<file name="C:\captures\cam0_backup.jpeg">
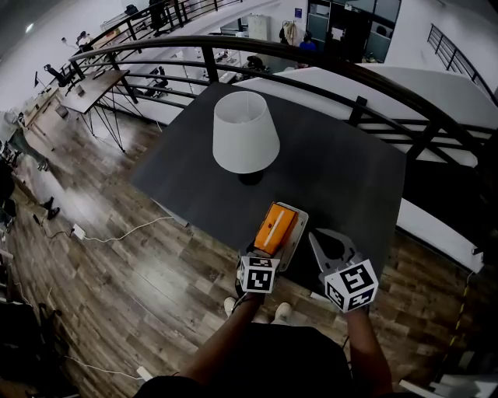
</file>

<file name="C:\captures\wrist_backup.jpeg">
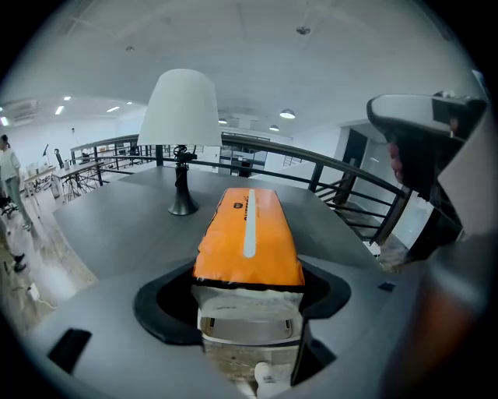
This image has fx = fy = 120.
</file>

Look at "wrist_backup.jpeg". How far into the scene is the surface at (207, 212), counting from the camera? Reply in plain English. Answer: I'd say 35.7 centimetres.
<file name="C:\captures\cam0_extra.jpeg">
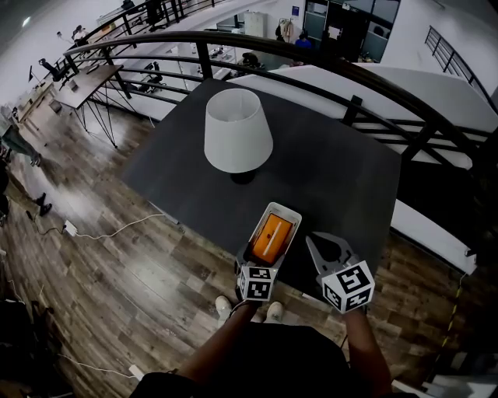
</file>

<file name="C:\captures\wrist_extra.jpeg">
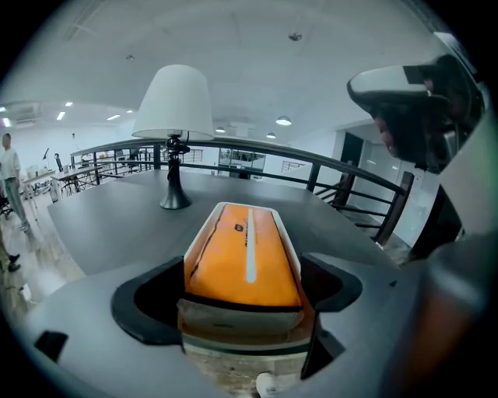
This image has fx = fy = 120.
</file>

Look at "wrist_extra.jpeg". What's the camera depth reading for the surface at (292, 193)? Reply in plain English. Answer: 65.2 centimetres or so.
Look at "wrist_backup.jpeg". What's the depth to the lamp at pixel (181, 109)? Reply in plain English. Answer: It's roughly 17.2 centimetres from the lens.
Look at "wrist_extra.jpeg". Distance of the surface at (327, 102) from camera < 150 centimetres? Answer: No.
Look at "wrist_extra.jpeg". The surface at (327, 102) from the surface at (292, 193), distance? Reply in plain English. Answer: That's roughly 389.2 centimetres.
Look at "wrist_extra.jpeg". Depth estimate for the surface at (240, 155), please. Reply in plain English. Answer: Looks like 708.9 centimetres.
